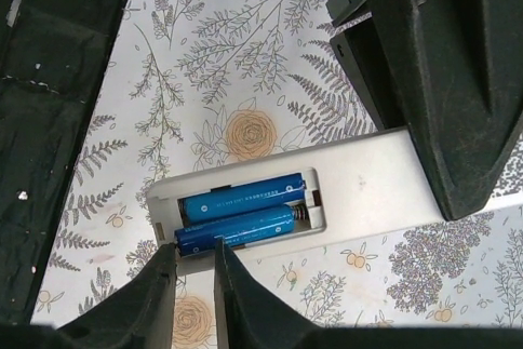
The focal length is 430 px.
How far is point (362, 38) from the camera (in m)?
0.16
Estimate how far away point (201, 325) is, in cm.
32.0
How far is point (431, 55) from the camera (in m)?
0.13
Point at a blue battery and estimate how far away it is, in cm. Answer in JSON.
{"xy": [216, 204], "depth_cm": 15.1}
